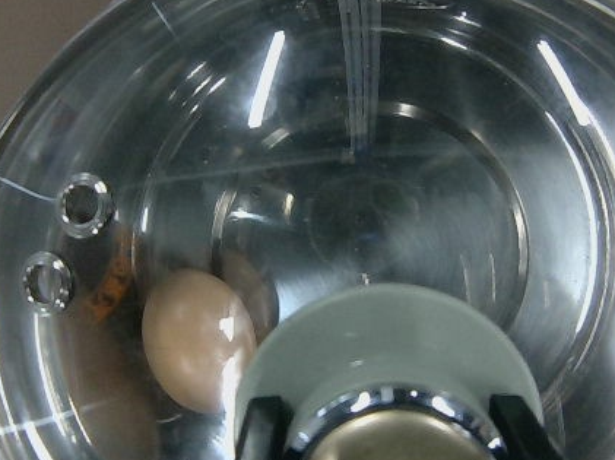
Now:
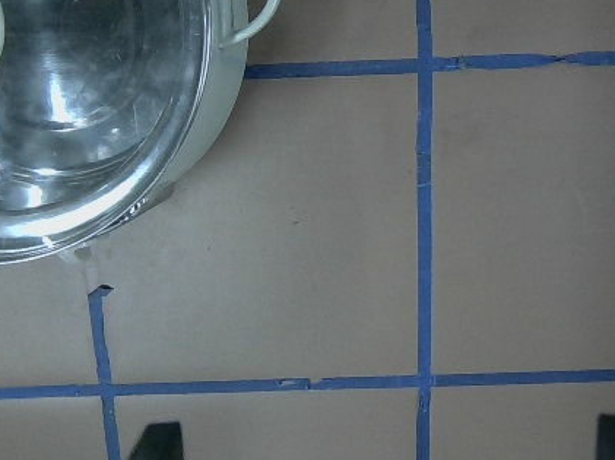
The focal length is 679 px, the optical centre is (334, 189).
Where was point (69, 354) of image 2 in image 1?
out of view
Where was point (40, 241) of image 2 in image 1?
out of view
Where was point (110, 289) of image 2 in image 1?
out of view
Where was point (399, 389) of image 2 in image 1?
out of view
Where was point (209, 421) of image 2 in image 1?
out of view
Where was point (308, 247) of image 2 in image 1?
out of view
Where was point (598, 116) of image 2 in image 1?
out of view
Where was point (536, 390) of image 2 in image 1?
out of view
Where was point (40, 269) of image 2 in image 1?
out of view
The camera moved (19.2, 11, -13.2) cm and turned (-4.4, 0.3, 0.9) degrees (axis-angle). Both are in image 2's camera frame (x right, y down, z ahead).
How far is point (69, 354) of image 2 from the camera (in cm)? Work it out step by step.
Same point in image 1: out of view, so can't triangulate
Depth ≈ 51.6 cm
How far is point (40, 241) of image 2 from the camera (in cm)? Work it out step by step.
Same point in image 1: out of view, so can't triangulate
Depth ≈ 36.9 cm
